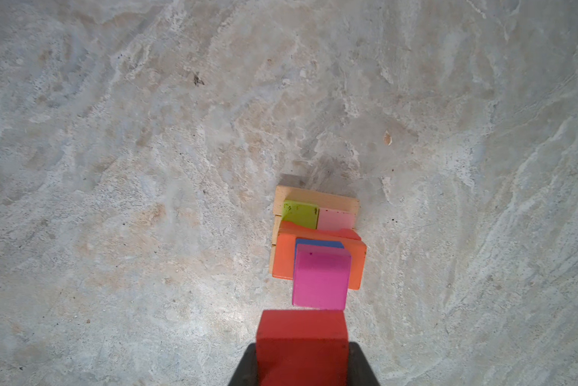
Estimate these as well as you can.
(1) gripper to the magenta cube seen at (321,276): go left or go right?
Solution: Pretty sure it's right.
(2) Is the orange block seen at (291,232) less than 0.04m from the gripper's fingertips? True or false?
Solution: False.
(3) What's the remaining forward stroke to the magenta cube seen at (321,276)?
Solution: Around 4.8cm forward.
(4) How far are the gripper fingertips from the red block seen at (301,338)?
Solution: The red block seen at (301,338) is 1.7cm away.
